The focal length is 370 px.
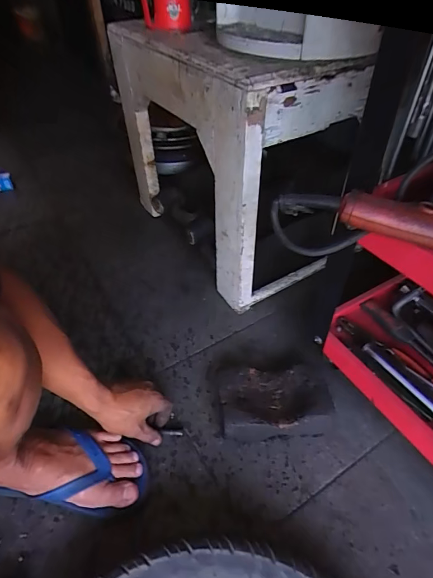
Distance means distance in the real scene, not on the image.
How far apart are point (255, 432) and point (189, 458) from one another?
108 mm

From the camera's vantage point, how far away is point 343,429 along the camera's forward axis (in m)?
0.576

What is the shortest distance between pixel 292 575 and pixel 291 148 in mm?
677

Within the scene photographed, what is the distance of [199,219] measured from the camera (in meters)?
0.840

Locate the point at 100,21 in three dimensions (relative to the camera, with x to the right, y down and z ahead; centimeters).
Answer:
(-49.3, -114.2, 156.7)

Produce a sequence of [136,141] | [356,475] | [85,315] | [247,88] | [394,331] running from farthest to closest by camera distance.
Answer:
[136,141] > [85,315] > [394,331] > [356,475] > [247,88]

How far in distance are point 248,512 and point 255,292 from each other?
1.267ft

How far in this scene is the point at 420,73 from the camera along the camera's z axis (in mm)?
407

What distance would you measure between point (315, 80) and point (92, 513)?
663mm

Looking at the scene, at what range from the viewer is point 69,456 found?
0.501 meters

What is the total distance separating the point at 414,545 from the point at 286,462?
18.3cm

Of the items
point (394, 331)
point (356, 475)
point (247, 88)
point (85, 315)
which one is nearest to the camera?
point (247, 88)

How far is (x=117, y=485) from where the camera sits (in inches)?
19.59

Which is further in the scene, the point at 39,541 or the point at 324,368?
the point at 324,368

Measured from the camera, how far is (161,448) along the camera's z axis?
0.566 meters

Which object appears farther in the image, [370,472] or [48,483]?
[370,472]

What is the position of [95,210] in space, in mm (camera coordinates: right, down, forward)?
(-387, -251, 1173)

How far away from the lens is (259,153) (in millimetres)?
528

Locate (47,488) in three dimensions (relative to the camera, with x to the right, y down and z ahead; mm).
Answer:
(-219, 259, 478)

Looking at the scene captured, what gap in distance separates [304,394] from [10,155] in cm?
129.4

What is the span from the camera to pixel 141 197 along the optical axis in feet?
3.360

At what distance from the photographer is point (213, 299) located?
777mm

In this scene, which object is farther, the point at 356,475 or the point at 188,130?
the point at 188,130
